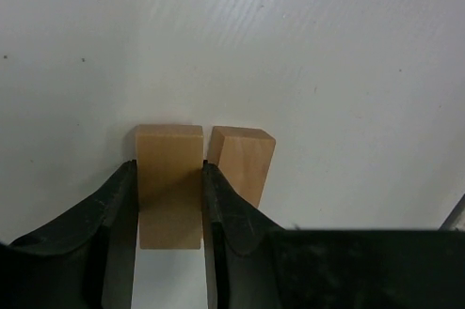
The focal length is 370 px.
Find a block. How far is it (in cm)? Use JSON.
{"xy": [168, 148], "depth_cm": 14.0}
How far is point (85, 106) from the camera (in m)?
0.14
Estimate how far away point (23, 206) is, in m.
0.15
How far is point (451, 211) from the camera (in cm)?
24.1
